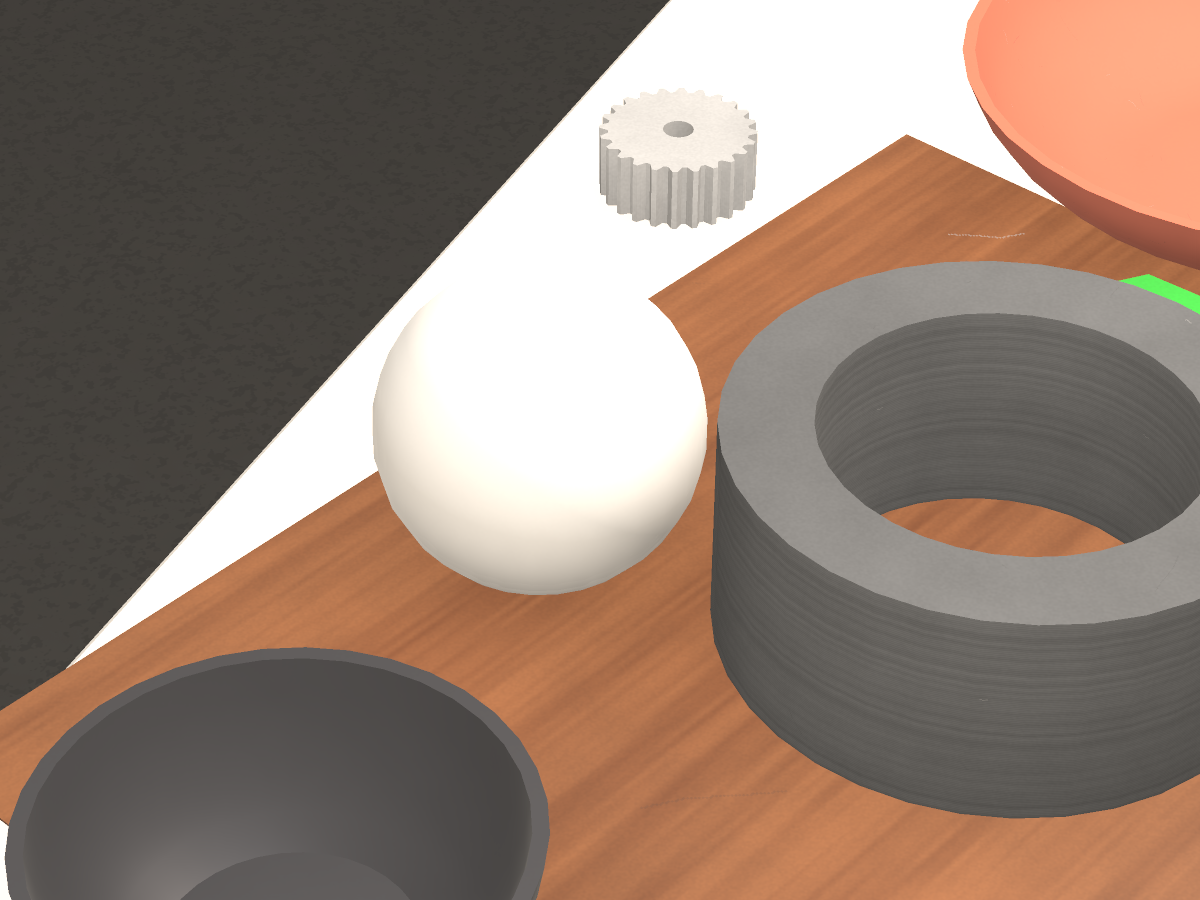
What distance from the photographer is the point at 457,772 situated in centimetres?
52.4

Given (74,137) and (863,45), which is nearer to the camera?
(863,45)

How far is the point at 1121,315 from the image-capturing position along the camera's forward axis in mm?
590

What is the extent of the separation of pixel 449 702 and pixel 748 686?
7.1 cm

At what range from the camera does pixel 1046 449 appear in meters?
0.61

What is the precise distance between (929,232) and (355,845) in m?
0.24

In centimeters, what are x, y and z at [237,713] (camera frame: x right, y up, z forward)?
(-6.6, -4.8, 53.1)

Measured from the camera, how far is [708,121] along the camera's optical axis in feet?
2.32

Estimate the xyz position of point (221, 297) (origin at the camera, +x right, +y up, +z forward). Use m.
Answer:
(-0.287, 0.116, 2.224)

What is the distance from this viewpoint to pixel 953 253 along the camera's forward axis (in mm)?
692

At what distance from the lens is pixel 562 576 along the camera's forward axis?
1.863 feet

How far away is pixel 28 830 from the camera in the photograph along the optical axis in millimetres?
496

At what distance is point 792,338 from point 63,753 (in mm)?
168

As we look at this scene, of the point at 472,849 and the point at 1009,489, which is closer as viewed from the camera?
the point at 472,849

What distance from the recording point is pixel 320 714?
53.3 centimetres

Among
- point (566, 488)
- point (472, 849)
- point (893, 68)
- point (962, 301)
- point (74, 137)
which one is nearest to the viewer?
point (472, 849)

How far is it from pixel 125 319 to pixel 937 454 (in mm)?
1650
